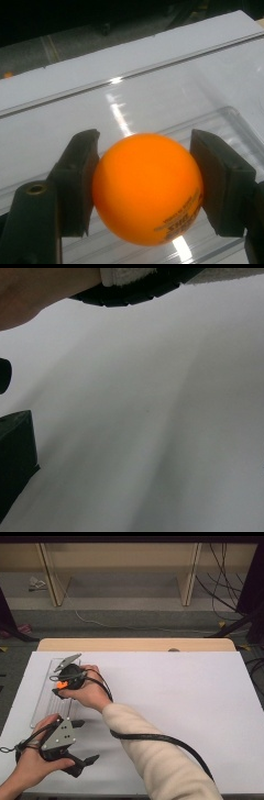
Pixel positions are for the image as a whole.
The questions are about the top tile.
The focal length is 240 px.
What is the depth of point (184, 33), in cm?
27.3
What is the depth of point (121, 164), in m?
0.08
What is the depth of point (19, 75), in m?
0.24
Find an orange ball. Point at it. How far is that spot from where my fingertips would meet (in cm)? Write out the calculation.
Where the fingertips would meet: at (141, 145), depth ≈ 11.2 cm
Orange ball: at (145, 187), depth ≈ 7.5 cm
Ahead = object depth - fingertip depth = 7.5 - 11.2 = -3.7 cm
Right of the fingertips ≈ -0.2 cm
Down from the fingertips ≈ 1.1 cm
Straight-line distance = sqrt(ahead^2 + right^2 + down^2) = sqrt((-3.7)^2 + (-0.2)^2 + 1.1^2) = 3.9 cm
